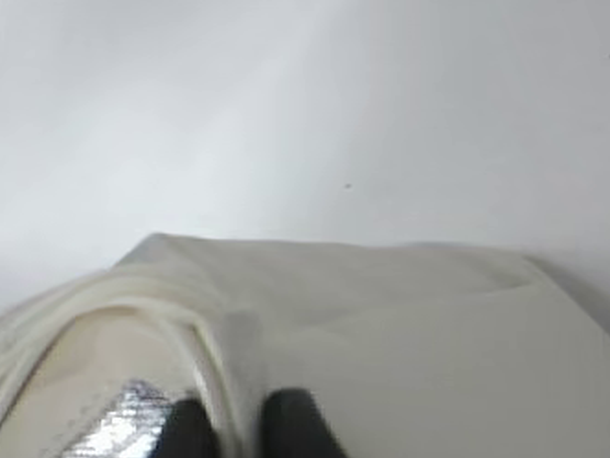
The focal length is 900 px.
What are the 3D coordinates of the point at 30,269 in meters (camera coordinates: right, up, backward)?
(-0.093, -0.014, -0.301)

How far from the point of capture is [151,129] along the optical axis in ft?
0.880

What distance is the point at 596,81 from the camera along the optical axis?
0.619ft

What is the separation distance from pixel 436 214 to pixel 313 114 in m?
0.047

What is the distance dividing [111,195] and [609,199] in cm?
15.1

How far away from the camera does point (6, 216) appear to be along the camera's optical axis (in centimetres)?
31.3

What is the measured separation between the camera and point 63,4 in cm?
30.2

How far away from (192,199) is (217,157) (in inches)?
0.56

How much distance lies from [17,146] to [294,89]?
12.3cm

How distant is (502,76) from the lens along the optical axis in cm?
20.2

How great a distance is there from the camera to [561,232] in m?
0.188

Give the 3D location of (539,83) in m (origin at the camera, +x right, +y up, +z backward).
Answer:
(0.049, 0.031, -0.196)

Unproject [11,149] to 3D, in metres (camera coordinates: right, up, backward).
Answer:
(-0.103, 0.028, -0.313)

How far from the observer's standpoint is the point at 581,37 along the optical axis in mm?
191

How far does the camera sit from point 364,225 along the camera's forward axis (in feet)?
0.706

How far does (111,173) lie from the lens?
27.8 centimetres

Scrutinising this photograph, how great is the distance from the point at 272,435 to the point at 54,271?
20.6cm
